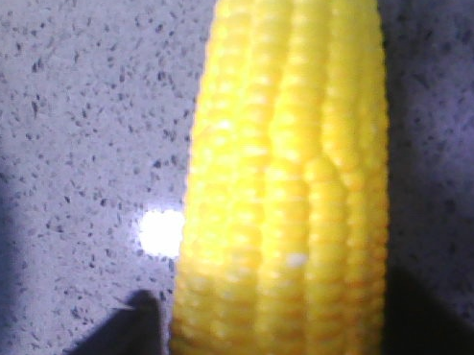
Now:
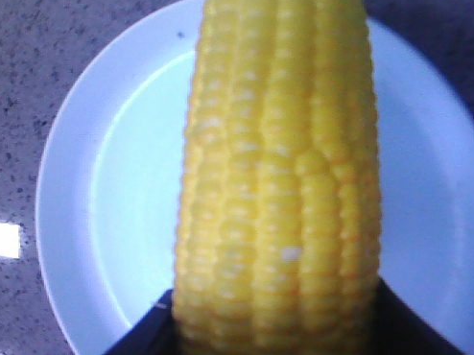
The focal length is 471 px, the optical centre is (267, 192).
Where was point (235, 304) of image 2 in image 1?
moved
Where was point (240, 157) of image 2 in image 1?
moved
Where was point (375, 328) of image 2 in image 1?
on the gripper
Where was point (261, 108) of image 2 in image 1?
moved
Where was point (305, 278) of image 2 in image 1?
moved
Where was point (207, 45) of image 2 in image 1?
moved
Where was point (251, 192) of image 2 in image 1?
moved
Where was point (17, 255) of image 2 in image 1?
out of view
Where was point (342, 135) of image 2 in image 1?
moved
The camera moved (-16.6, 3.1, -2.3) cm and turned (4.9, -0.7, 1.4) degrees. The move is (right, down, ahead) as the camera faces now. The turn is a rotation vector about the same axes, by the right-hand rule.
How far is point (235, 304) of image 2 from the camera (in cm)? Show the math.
Match in image 1: it moved, so can't triangulate
Depth ~ 8.1 cm
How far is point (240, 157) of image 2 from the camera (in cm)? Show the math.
Match in image 1: it moved, so can't triangulate
Depth ~ 8.6 cm
